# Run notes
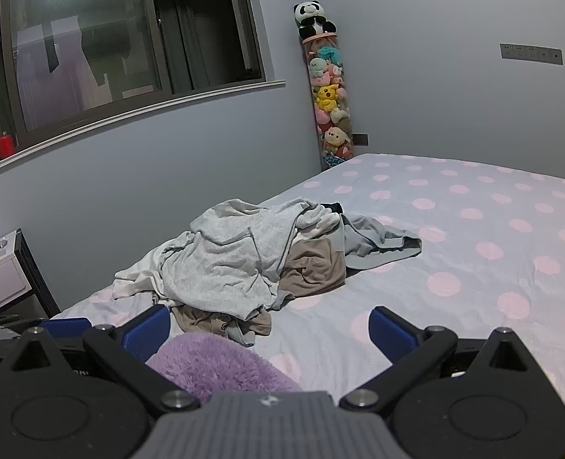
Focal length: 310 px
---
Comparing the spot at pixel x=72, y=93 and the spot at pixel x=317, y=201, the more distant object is the spot at pixel x=72, y=93.
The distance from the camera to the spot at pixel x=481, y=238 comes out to sixty centimetres.
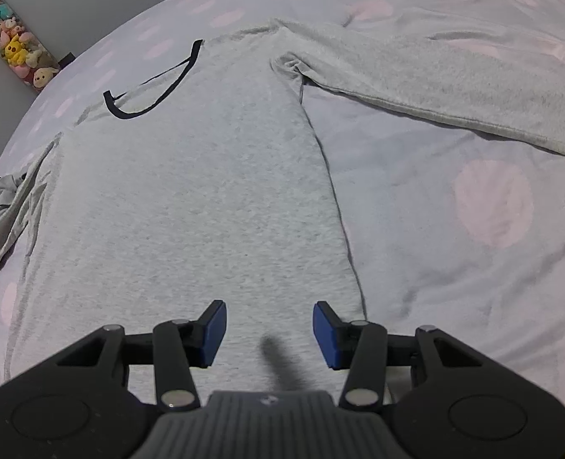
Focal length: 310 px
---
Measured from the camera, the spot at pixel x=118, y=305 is twenty-four centimetres away.
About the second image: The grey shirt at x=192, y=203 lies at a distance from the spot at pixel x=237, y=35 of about twenty-six centimetres.
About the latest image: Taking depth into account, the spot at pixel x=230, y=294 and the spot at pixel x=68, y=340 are eighteen centimetres apart.
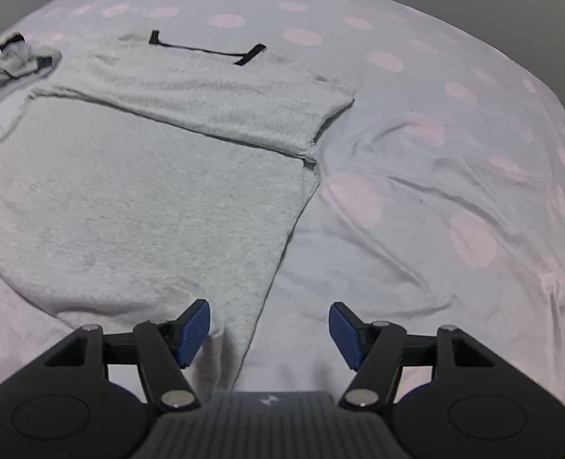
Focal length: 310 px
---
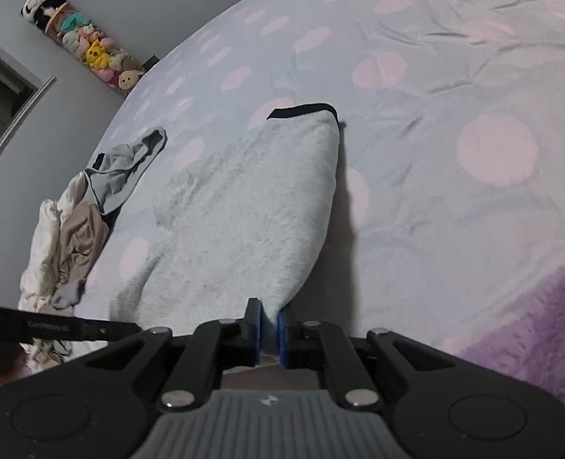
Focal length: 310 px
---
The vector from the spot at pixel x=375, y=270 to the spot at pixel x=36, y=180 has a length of one hundred seventy-eight centimetres.
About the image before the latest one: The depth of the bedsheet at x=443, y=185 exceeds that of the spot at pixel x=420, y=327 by six centimetres.
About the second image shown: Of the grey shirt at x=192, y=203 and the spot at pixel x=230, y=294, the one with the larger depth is the grey shirt at x=192, y=203.
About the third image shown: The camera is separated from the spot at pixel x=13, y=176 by twenty-five centimetres.
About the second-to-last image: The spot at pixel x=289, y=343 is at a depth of twenty-three centimetres.
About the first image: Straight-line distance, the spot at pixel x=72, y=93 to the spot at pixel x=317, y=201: one hundred thirty-six centimetres.
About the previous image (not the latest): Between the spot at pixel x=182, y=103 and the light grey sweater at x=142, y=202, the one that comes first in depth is the light grey sweater at x=142, y=202.
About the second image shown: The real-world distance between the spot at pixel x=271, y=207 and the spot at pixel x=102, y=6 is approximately one hundred seventy-nine centimetres.
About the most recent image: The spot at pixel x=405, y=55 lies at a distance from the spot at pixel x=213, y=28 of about seventy-four centimetres.
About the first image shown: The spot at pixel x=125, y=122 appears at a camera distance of one hundred thirty-three centimetres.
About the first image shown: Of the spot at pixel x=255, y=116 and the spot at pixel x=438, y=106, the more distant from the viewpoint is the spot at pixel x=255, y=116.
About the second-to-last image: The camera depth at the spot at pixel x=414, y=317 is twenty-four centimetres.
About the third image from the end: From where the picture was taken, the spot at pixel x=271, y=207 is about twenty-five centimetres away.
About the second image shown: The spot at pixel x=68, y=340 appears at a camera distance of twenty-four centimetres.
